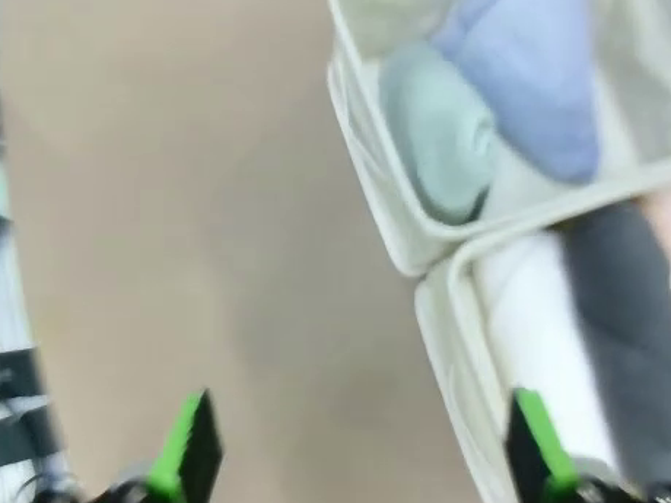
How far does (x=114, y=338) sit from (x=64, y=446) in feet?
0.387

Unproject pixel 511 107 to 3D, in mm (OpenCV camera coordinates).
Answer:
(148, -123, 423)

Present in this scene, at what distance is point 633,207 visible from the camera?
32.3 cm

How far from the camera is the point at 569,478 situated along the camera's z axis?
0.092 m

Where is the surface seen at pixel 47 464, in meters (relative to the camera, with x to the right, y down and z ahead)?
(-0.357, 0.260, 0.551)

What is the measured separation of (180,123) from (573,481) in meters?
0.471

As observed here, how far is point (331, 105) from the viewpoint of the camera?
0.481 meters

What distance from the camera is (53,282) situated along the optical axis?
0.460 m

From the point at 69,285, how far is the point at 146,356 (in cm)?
10.5

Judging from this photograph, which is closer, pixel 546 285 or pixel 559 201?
pixel 559 201

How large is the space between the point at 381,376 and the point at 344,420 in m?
0.048

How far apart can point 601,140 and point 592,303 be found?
21.2 centimetres

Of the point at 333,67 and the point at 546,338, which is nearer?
the point at 546,338

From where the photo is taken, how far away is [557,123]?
1.337 feet

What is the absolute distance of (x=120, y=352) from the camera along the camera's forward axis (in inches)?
17.54

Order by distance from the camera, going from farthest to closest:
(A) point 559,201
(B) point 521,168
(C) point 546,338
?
(B) point 521,168 > (C) point 546,338 > (A) point 559,201

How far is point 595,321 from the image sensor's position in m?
0.326

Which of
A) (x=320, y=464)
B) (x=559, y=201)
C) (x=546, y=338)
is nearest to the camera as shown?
(x=559, y=201)

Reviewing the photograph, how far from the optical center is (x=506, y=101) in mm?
421

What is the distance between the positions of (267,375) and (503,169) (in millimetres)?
276

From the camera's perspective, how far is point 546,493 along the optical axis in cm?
9.3

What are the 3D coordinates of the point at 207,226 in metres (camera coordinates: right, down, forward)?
(-0.114, -0.022, 0.464)
